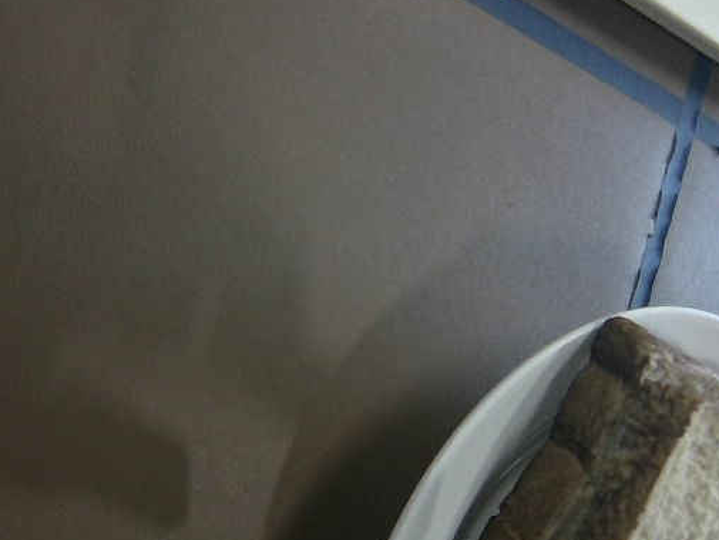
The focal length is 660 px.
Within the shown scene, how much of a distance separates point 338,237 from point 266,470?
0.221ft

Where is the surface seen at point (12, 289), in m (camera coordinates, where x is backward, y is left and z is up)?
(-0.150, 0.080, -0.005)

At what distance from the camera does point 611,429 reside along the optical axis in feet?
0.583

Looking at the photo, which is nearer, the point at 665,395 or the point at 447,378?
the point at 665,395

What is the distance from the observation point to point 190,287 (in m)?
0.169

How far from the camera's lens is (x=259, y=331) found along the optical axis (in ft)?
0.587

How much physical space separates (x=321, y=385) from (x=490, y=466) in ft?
0.167

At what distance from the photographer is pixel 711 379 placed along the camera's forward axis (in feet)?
0.622

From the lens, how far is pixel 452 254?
205 mm

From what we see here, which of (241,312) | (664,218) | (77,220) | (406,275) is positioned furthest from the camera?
(664,218)

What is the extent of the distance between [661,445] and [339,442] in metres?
0.085

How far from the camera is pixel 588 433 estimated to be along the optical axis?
0.596 ft

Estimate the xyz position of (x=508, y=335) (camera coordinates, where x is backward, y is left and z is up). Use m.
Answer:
(-0.218, -0.049, -0.021)

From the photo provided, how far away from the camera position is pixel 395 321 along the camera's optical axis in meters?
0.198

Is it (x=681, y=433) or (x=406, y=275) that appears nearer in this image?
(x=681, y=433)

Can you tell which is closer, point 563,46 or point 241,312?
point 241,312

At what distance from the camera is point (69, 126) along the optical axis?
5.99 inches

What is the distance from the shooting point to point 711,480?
173mm

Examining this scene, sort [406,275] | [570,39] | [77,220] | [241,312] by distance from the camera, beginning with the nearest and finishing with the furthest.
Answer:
[77,220], [241,312], [406,275], [570,39]

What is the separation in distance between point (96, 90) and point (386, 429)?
12.3cm

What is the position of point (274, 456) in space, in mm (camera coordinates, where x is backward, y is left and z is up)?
(-184, 24, -51)
